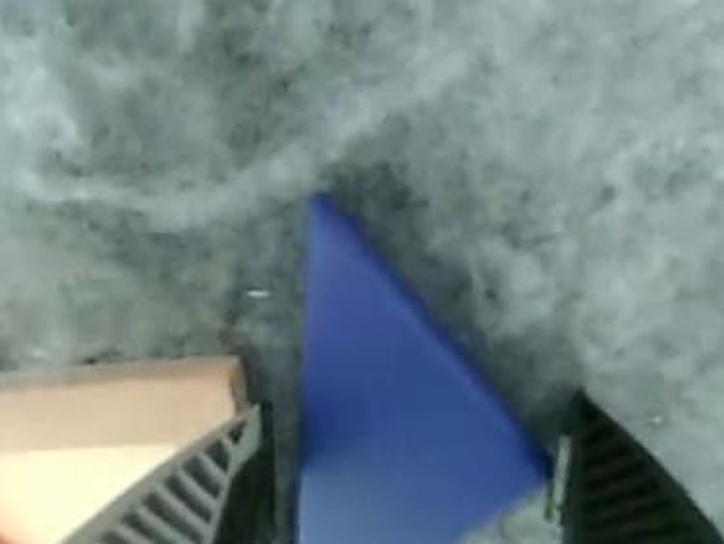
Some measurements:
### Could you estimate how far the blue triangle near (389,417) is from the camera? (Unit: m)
0.115 meters.

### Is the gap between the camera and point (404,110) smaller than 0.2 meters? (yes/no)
Yes.

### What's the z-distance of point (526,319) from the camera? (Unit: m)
0.110 meters.

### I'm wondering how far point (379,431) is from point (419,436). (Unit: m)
0.005 meters.

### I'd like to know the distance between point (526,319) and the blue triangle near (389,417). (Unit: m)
0.022 meters.

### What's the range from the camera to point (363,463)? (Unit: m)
0.117 meters.

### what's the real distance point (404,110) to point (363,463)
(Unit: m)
0.047 meters.

